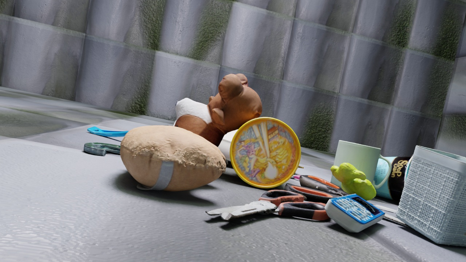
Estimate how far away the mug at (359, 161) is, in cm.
69.9
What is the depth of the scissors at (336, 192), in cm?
55.4
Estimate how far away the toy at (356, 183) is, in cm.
62.1
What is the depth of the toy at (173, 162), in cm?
48.0
